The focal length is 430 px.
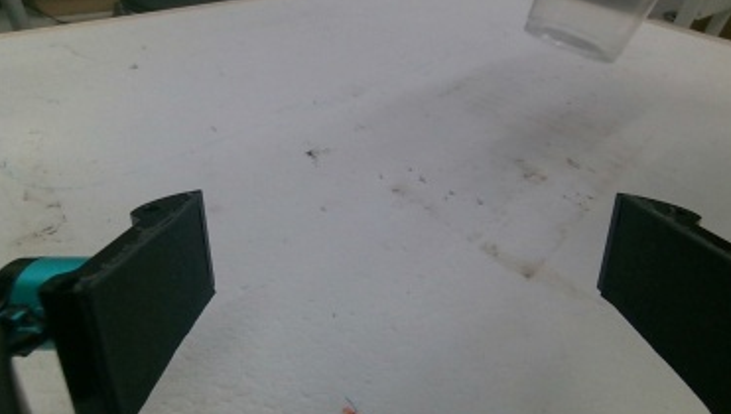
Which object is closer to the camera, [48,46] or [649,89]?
[48,46]

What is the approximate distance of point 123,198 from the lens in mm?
186

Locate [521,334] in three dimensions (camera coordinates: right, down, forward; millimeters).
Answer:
(55, 45, 151)

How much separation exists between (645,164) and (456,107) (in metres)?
0.117

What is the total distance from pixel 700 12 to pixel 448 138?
2.823m

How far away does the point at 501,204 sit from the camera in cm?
20.7

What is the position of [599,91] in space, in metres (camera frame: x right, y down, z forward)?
(0.181, -0.089, 0.327)

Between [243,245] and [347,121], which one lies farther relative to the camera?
[347,121]

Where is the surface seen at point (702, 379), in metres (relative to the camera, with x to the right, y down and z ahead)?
(0.055, 0.028, 0.070)

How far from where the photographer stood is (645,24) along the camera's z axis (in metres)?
0.500

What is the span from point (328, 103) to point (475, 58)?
15.5cm

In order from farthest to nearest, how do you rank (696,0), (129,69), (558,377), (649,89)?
(696,0) > (649,89) > (129,69) > (558,377)

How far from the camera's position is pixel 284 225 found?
0.182 meters

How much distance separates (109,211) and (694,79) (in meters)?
0.454

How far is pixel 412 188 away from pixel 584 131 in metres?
0.139

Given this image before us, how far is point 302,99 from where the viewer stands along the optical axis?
0.887 ft

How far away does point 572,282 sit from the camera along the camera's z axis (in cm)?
17.2

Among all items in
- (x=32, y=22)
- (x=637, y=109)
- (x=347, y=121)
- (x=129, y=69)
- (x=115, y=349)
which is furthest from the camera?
(x=32, y=22)

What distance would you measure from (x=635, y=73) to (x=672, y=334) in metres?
0.367

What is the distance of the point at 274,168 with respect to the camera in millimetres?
212

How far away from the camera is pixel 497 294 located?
6.45 inches

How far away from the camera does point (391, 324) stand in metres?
0.149

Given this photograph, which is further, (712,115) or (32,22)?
(32,22)
